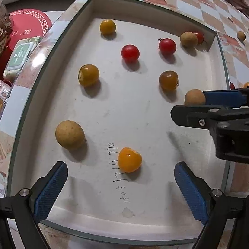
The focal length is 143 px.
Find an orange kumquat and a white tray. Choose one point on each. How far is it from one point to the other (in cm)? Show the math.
Orange kumquat: at (129, 159), depth ≈ 11.9 cm
White tray: at (96, 7), depth ≈ 17.2 cm
Difference across the image ≈ 22.3 cm
Depth difference = 17.2 - 11.9 = 5.3 cm
Distance = sqrt(difference across the image^2 + depth difference^2) = sqrt(22.3^2 + 5.3^2) = 22.9 cm
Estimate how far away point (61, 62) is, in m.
0.152
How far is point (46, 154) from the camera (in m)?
0.131
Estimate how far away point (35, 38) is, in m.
0.318
